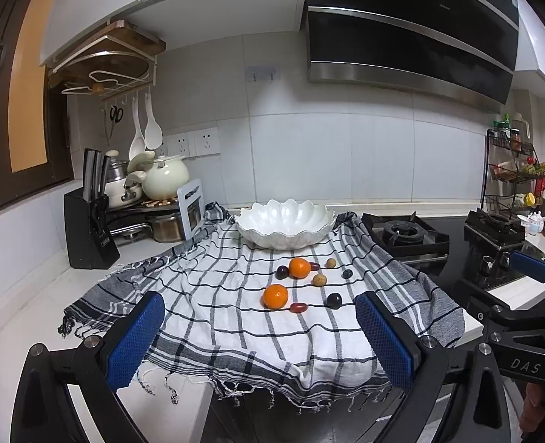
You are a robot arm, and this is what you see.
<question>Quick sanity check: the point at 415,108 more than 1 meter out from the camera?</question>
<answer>no</answer>
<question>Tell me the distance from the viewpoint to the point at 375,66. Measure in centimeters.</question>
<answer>roughly 51.8 centimeters</answer>
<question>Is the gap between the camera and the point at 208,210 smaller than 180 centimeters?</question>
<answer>yes</answer>
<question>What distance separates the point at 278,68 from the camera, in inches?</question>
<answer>roughly 25.1 inches</answer>
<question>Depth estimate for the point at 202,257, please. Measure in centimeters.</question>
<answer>roughly 56.8 centimeters</answer>
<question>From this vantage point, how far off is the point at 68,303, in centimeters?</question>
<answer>roughly 36.2 centimeters</answer>
